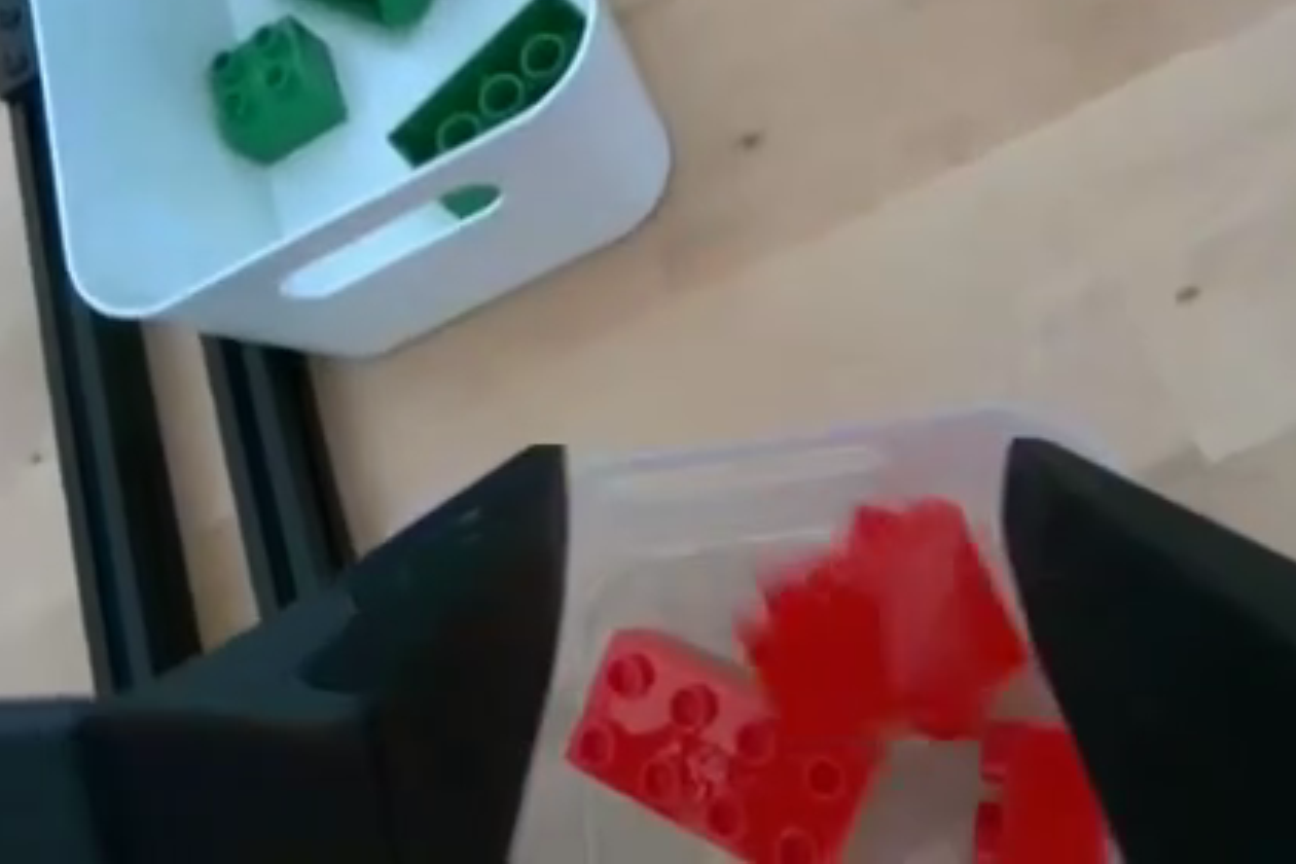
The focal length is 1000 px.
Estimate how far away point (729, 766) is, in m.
0.224
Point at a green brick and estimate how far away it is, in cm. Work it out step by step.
Location: (273, 81)
Opposite edges: (219, 124), (332, 56)
Span in pixels = √((332 − 219)² + (124 − 56)²) = 132 px
Real span ≈ 4.2 cm
Distance = focal length × real span ÷ span in pixels = 1000 × 4.2 ÷ 132 = 31.8 cm
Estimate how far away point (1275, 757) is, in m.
0.062
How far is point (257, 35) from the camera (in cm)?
31.8
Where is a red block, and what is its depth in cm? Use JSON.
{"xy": [677, 739], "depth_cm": 23.0}
